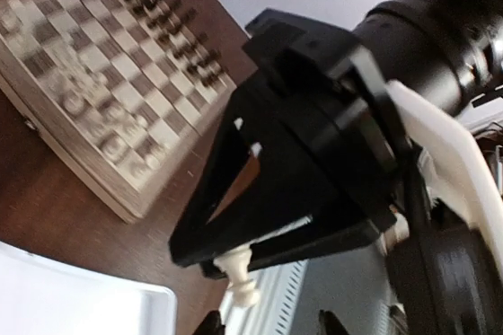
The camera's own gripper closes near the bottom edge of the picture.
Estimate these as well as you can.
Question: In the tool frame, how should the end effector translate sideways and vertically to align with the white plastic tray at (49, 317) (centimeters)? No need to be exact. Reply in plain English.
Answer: The gripper should go 19 cm left and 11 cm down.

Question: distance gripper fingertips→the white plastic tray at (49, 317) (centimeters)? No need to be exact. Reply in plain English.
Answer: About 22 cm from the white plastic tray.

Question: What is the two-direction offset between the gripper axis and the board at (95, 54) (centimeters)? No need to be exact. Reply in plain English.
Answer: To center the board at (95, 54) on the tool axis, the gripper moves 20 cm left and 9 cm up.

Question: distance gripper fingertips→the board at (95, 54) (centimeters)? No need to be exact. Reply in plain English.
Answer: About 33 cm from the board.

